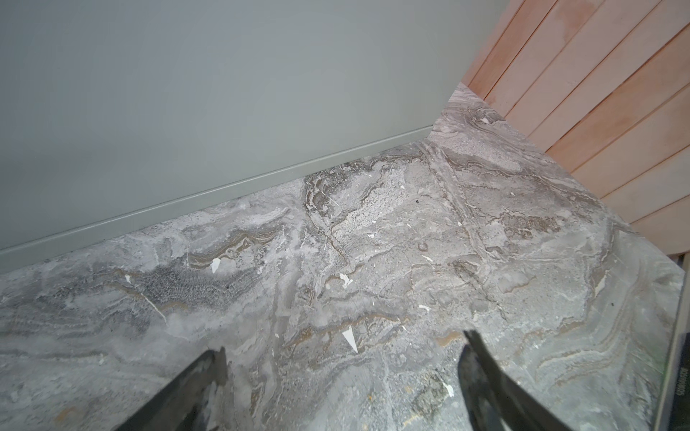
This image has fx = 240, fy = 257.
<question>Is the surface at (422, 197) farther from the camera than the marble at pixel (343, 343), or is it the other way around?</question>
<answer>The farther one is the surface at (422, 197).</answer>
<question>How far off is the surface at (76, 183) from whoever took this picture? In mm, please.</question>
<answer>158 millimeters.</answer>
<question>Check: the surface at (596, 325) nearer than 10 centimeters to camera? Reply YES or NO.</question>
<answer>NO</answer>
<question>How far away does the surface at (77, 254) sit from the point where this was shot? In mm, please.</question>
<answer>That's 191 millimeters.</answer>
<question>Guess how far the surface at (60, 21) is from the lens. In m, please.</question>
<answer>Roughly 0.106 meters.</answer>
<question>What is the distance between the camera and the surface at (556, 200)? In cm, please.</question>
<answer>Maybe 40.8 centimeters.</answer>
